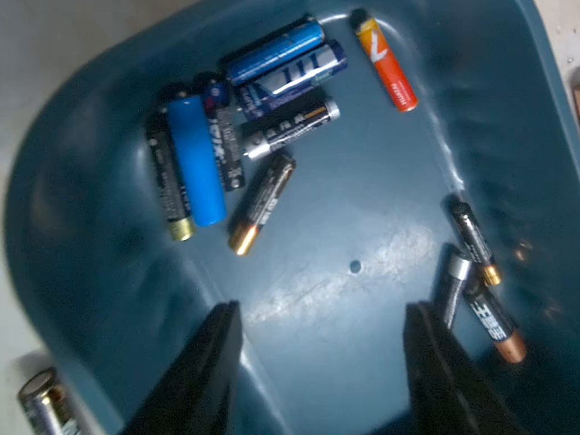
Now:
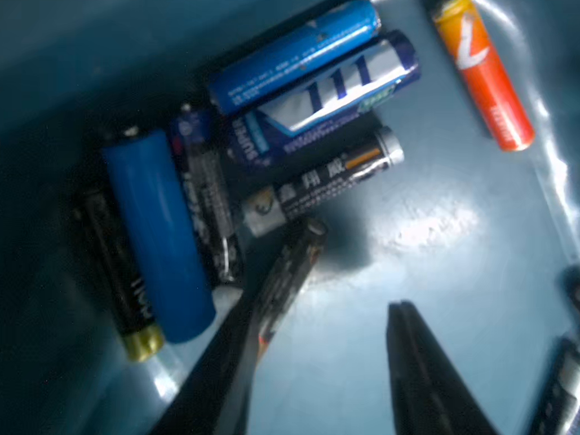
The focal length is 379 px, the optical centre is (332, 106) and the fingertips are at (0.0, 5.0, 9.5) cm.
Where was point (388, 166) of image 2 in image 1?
[330, 119]
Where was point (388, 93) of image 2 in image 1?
[329, 74]
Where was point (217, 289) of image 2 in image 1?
[229, 193]
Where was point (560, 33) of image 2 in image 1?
[428, 43]
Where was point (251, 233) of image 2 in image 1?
[249, 158]
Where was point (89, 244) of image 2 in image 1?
[158, 160]
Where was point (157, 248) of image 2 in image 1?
[194, 166]
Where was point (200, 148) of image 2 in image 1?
[222, 104]
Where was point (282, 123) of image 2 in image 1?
[269, 90]
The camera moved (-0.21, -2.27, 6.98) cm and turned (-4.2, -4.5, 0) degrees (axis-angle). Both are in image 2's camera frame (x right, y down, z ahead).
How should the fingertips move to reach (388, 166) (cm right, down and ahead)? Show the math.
Match in image 1: (330, 119)
Lens distortion: small
Without the rotation = (330, 119) rotated by (4.2, 4.5, 0) degrees = (360, 91)
Disparity in y = 91 - 166 = -75 px
Pixels from centre = 91 - 106 = -15 px
Depth = (focal length * move down - pixels from centre * move ahead) / disparity = (379 * (-2.27) - (-15) * 6.98) / (-75) = (-860.33 - (-104.7)) / (-75) = -755.63 / (-75) = 10.1 cm
Right of the camera = (x - centre x) * depth / focal length = (388 - 332) * 10.1 / 379 = 1.5 cm
Down from the camera = (y - centre y) * depth / focal length = (166 - 106) * 10.1 / 379 = 1.6 cm
From the fingertips = (right, down, depth) - fingertips = (1.5, 1.6, 10.1) - (0.0, 5.0, 9.5) = (1.5, -3.4, 0.6) cm
Between the fingers? no
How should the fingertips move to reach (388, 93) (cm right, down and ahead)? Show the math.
Match in image 1: (329, 74)
Lens distortion: small
Without the rotation = (329, 74) rotated by (4.2, 4.5, 0) degrees = (359, 46)
Disparity in y = 46 - 93 = -47 px
Pixels from centre = 46 - 106 = -60 px
Depth = (focal length * move down - pixels from centre * move ahead) / disparity = (379 * (-2.27) - (-60) * 6.98) / (-47) = (-860.33 - (-418.8)) / (-47) = -441.53 / (-47) = 9.4 cm
Right of the camera = (x - centre x) * depth / focal length = (388 - 332) * 9.4 / 379 = 1.4 cm
Down from the camera = (y - centre y) * depth / focal length = (93 - 106) * 9.4 / 379 = -0.3 cm
From the fingertips = (right, down, depth) - fingertips = (1.4, -0.3, 9.4) - (0.0, 5.0, 9.5) = (1.4, -5.3, -0.1) cm
Between the fingers? no
